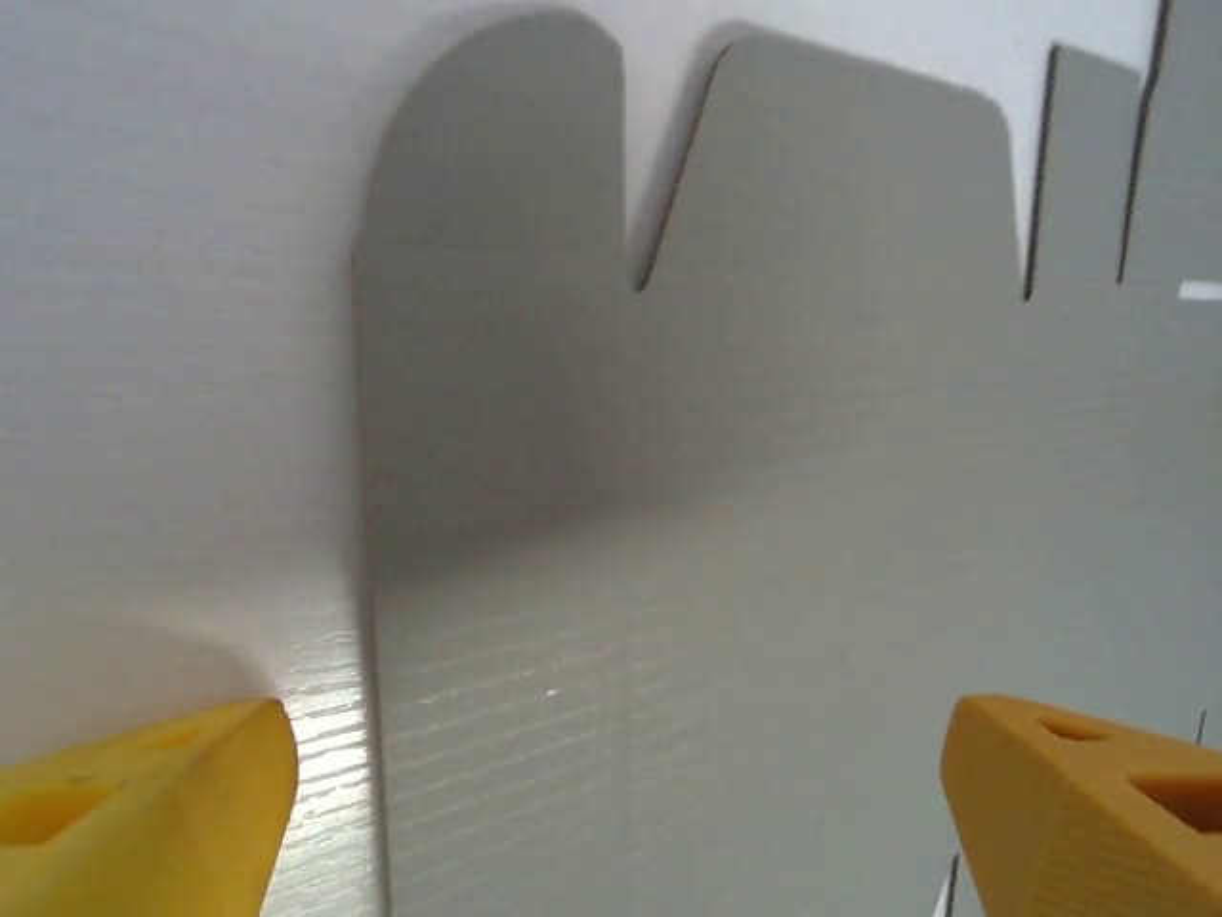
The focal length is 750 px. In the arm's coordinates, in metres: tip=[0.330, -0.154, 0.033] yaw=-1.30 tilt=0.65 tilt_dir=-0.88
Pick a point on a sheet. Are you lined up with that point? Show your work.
Sheet: at (764, 480)
Where the gripper would land, going straight down: (536, 668)
Gap right in the picture ~ 0.045 m
Gap up in the picture ~ 0.023 m
Picture right, in the arm's axes = (cos(yaw), sin(yaw)) = (cos(-1.30), sin(-1.30)) = (0.267, -0.964)
Picture up, in the arm's axes = (-sin(yaw), cos(yaw)) = (0.964, 0.267)
Move = gap right * picture right + gap up * picture up = 0.045 * (0.267, -0.964) + 0.023 * (0.964, 0.267) = (0.034, -0.037) m
Target = tip + move = (0.330, -0.154) + (0.034, -0.037) = (0.364, -0.191) m
Distance to move = sqrt(0.034**2 + (-0.037)**2) = 0.050 m
Lined up (within 0.02 m)? 0.050 >= 0.02, so no
